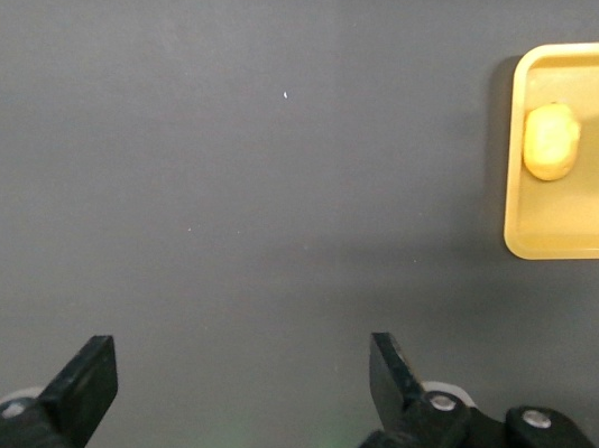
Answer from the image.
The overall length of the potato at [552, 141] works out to ten centimetres.
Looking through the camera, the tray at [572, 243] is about fifty-seven centimetres away.
